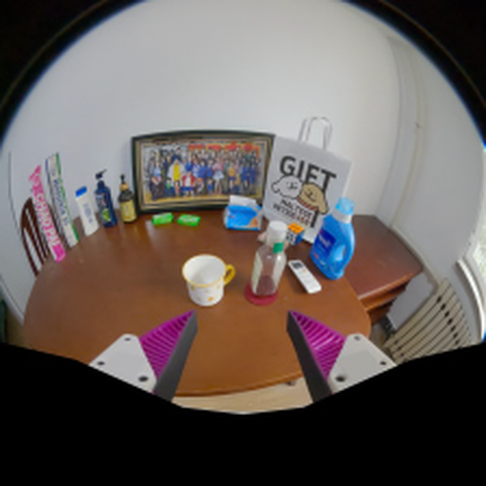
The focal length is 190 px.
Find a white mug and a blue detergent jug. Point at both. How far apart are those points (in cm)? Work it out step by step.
White mug: at (207, 276), depth ≈ 48.0 cm
Blue detergent jug: at (333, 248), depth ≈ 51.9 cm
Difference across the image ≈ 36.6 cm
Depth difference = 51.9 − 48.0 = 3.9 cm
Distance = √(difference across the image² + depth difference²) = √(36.6² + 3.9²) = 36.8 cm
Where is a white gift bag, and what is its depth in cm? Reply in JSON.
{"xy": [304, 181], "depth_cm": 61.0}
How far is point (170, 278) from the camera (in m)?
0.494
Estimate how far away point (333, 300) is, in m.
0.486
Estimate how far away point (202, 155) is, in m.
0.703
